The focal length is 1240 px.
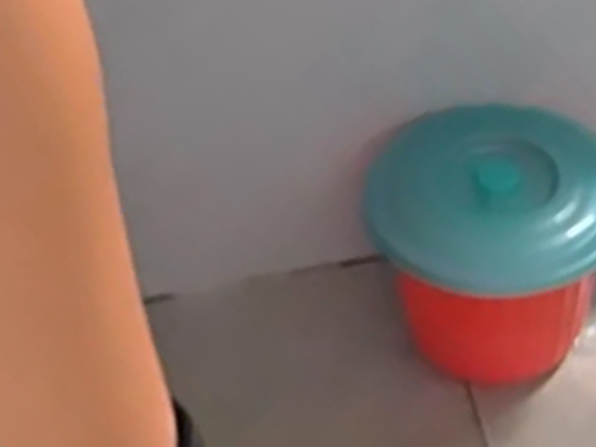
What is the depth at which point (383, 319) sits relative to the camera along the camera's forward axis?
105.9 centimetres

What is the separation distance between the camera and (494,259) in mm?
906

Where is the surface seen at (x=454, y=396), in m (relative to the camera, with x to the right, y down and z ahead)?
(0.124, 0.137, 0.984)

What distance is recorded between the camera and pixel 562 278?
0.897 metres

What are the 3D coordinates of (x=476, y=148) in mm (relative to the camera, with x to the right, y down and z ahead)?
(141, -60, 977)

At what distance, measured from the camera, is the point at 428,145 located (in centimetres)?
98.2

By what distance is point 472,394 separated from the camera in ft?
3.316

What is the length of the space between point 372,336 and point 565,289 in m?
0.203

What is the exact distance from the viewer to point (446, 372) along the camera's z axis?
1.007 meters

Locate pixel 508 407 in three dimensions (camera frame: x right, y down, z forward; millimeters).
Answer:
(171, 149, 1001)

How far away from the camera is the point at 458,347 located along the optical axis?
39.73 inches

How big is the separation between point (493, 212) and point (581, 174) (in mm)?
75

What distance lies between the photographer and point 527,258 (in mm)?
908

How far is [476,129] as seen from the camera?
99.8cm
